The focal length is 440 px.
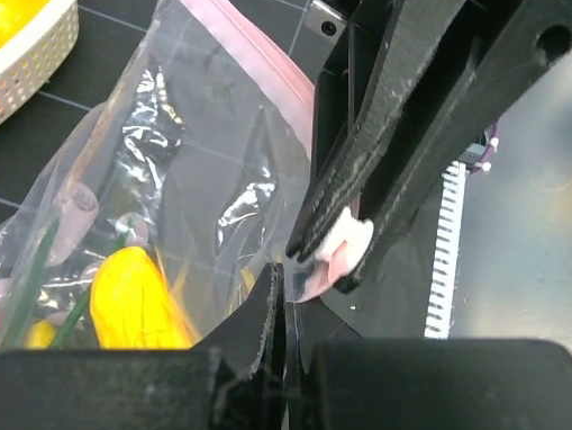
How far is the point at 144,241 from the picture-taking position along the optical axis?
1.189 feet

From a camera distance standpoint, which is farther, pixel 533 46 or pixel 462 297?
pixel 462 297

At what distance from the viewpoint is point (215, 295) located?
36.1cm

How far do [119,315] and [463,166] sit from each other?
359 mm

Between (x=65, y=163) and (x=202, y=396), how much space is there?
38.1cm

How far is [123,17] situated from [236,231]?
0.810 feet

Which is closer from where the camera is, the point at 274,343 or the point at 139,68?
the point at 274,343

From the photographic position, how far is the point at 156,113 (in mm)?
409

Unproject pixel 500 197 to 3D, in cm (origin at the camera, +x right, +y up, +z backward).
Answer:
(22.3, 1.8, -45.2)

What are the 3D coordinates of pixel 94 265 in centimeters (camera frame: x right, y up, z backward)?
(-14.9, -3.9, -34.5)

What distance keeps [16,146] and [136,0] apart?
19.4 centimetres

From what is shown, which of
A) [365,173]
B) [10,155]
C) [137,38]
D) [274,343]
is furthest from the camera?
[137,38]

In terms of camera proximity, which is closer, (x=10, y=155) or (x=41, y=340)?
(x=41, y=340)

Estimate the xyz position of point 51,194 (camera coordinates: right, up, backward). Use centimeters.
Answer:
(-18.7, 1.6, -35.3)

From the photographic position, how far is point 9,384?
0.106ft

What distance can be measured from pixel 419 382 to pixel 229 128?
405 mm

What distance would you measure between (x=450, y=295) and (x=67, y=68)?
1.337 feet

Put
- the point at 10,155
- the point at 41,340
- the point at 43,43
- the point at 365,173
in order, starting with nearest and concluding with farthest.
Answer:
the point at 365,173 < the point at 41,340 < the point at 43,43 < the point at 10,155

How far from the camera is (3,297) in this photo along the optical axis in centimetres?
31.0

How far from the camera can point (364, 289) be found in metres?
0.386

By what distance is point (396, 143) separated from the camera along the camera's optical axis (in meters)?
0.118

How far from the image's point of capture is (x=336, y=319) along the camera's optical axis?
0.097 metres

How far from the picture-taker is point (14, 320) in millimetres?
304
